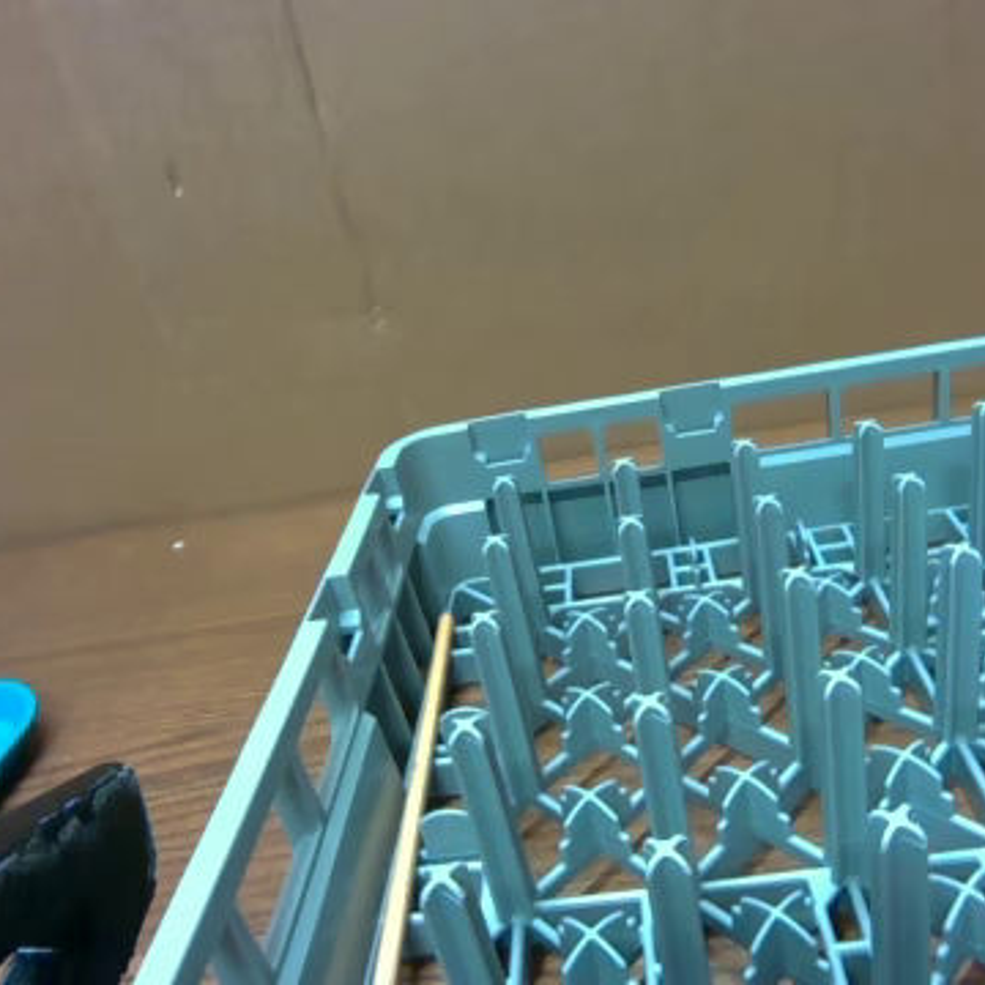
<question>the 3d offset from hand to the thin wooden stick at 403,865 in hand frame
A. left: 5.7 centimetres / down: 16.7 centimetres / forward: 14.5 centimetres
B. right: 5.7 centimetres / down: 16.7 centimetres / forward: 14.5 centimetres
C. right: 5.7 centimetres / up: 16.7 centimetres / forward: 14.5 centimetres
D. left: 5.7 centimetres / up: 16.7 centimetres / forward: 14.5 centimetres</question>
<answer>A</answer>
